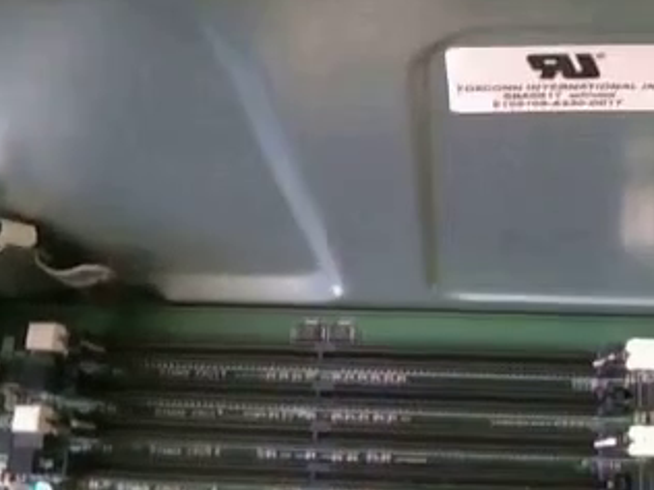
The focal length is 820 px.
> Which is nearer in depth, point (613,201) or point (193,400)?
point (613,201)
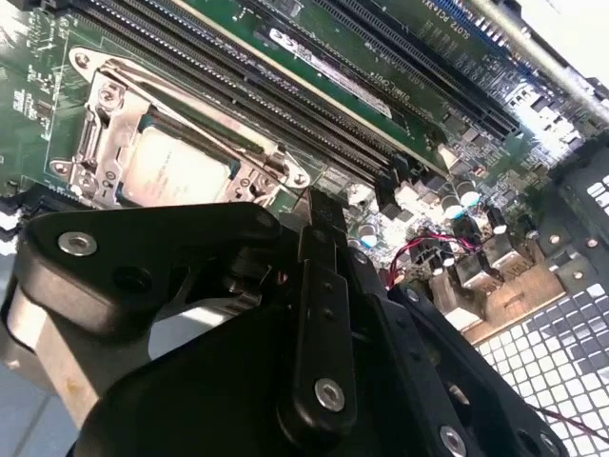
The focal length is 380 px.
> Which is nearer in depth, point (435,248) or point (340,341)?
point (340,341)
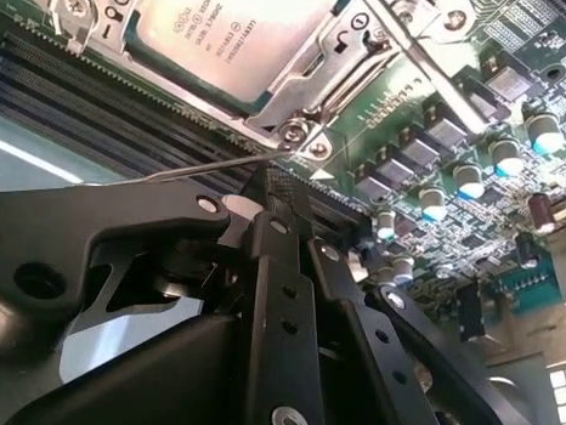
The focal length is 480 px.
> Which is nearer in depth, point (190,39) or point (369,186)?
point (190,39)
